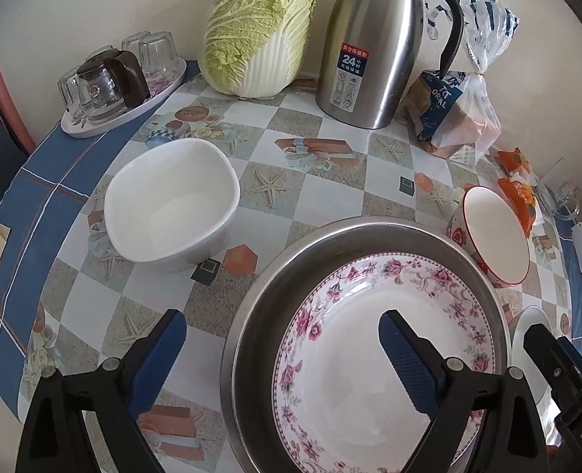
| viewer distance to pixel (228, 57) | 9.3 inches |
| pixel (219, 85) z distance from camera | 11.3 inches |
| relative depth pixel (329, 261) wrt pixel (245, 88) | -4.9 inches |
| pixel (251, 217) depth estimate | 9.2 inches |
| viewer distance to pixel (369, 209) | 9.9 inches |
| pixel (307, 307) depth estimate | 5.7 inches |
